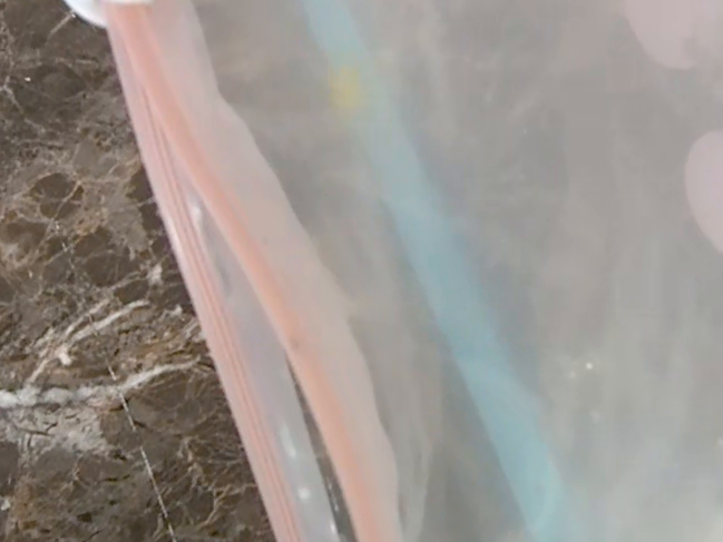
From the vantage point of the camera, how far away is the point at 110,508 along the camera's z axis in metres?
0.233

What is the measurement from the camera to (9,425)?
0.810 ft

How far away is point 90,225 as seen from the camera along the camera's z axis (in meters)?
0.250

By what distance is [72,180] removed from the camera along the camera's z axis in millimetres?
255

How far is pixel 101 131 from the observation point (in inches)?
10.01

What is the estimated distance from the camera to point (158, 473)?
0.758 ft

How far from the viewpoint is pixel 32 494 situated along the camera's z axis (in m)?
0.241

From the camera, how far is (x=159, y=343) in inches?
9.34

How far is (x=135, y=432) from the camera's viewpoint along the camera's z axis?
23.5cm
